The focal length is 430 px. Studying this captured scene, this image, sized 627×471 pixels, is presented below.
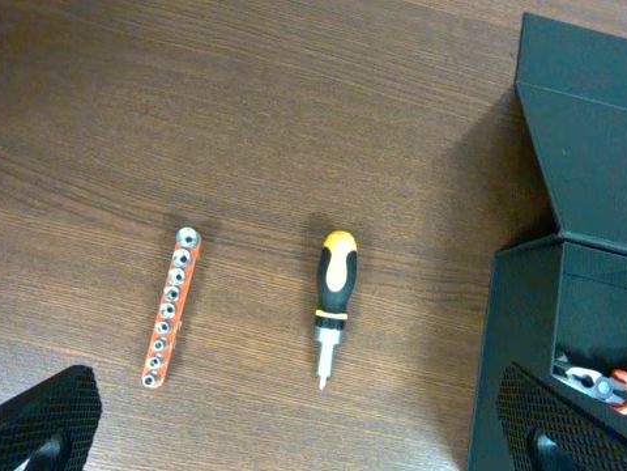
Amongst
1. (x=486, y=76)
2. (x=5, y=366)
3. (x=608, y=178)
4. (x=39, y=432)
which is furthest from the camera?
(x=486, y=76)

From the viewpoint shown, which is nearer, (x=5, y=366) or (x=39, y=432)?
(x=39, y=432)

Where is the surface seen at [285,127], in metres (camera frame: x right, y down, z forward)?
(-0.025, -0.093, 0.367)

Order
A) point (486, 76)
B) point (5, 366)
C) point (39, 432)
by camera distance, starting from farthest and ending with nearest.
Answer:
1. point (486, 76)
2. point (5, 366)
3. point (39, 432)

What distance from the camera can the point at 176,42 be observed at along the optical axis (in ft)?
1.219

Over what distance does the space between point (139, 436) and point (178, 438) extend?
0.029 m

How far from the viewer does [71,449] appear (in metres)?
0.083

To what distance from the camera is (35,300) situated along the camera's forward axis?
316 millimetres

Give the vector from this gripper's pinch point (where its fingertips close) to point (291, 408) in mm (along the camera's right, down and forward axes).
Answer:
(-13, 99, 228)

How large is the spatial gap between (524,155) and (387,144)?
0.128 metres

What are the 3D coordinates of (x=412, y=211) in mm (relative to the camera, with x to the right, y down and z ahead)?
(84, -21, 366)

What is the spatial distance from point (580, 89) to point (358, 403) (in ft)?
1.174

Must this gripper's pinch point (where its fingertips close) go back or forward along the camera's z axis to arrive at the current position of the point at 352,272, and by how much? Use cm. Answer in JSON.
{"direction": "forward", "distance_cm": 22.7}

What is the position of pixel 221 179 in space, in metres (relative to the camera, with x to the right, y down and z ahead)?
(-0.077, -0.046, 0.352)

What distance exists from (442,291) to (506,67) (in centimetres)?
22.5

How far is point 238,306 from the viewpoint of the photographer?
333mm

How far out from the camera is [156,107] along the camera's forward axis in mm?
358

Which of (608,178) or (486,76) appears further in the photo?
(486,76)

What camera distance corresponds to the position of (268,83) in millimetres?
374

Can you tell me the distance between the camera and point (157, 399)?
31.3cm

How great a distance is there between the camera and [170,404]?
0.314 m

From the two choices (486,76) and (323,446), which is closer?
(323,446)

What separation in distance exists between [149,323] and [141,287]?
0.029 metres

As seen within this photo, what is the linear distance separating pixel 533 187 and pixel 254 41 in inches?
11.16

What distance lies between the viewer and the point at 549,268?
294 mm

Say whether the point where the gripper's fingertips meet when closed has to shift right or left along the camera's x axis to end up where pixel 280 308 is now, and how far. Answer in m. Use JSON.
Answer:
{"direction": "left", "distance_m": 0.023}

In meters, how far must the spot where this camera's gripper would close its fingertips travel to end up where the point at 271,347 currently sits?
0.243
